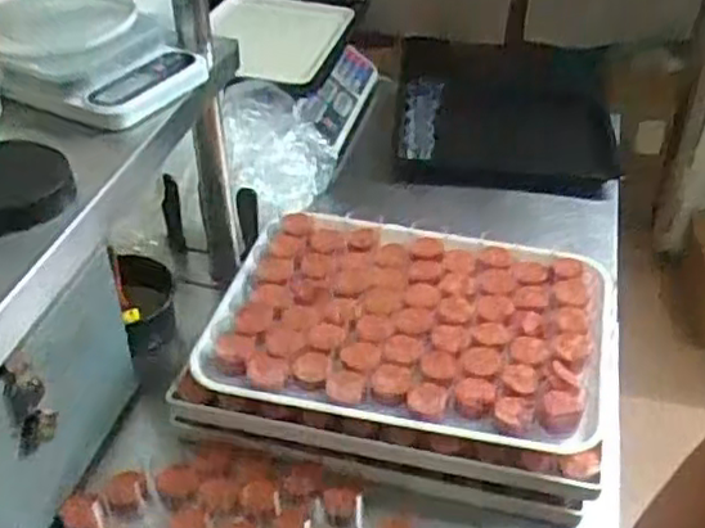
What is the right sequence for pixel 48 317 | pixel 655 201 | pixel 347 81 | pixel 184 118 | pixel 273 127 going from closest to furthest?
pixel 48 317
pixel 184 118
pixel 273 127
pixel 347 81
pixel 655 201

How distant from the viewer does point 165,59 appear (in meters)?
0.845

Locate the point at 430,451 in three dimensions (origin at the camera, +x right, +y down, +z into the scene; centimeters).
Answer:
(7.6, 18.5, 78.5)

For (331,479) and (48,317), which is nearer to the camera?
(48,317)

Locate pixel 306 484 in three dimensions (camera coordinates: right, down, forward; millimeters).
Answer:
(-47, 226, 821)

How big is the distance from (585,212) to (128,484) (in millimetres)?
800

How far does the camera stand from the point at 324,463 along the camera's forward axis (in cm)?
83.7

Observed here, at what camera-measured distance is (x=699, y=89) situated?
214.8cm

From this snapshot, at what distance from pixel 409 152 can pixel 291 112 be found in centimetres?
24.5

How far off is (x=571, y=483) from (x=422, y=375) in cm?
17.9

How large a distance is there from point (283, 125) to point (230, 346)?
451 mm

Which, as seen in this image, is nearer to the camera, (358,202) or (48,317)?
(48,317)

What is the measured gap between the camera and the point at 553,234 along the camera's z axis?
1.288 metres

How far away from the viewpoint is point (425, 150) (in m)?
1.374

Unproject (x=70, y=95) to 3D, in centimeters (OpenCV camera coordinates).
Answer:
(-25.9, -15.4, 79.0)

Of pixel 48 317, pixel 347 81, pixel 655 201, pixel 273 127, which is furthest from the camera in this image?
pixel 655 201

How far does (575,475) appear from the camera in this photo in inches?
29.83

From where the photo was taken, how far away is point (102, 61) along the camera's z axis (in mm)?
824

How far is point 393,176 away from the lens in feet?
4.331

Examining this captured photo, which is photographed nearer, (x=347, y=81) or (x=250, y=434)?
(x=250, y=434)

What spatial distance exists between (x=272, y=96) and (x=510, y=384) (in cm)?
60.0

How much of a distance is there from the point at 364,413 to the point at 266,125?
1.762ft

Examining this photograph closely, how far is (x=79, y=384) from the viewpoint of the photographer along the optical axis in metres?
0.797
